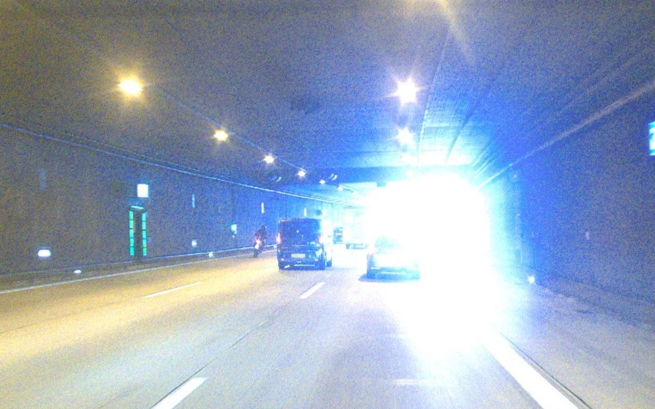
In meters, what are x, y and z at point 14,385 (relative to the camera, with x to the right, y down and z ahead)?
(-3.14, 1.74, 9.34)

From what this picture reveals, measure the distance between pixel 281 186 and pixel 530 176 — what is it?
40796mm

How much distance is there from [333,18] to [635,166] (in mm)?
7332

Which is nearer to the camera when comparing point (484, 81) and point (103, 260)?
point (484, 81)

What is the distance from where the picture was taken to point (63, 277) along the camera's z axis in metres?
27.7

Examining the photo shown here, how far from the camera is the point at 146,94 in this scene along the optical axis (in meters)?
24.1

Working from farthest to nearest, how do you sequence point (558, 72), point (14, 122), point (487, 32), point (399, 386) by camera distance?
point (14, 122) > point (558, 72) > point (487, 32) > point (399, 386)

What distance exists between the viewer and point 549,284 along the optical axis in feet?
80.3

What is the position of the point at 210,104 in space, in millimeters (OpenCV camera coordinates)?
(-3283, -2682, 26035)

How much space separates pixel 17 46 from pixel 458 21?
27.7 feet

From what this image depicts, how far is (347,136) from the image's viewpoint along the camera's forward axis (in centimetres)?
3628

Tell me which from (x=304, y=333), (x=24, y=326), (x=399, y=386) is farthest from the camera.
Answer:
(x=24, y=326)

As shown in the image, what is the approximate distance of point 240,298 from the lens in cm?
2087

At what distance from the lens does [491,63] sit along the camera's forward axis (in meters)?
20.6

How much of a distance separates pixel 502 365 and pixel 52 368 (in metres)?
5.09

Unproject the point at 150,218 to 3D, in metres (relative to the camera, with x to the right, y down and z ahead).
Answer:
(-7.83, 0.61, 40.93)

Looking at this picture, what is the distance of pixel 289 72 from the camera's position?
2143 cm

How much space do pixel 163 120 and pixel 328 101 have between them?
6.32 meters

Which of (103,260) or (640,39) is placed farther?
(103,260)

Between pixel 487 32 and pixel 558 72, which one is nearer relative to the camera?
pixel 487 32

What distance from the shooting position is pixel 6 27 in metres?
15.5

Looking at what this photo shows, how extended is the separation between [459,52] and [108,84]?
28.6ft

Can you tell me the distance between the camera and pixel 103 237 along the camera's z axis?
114 ft
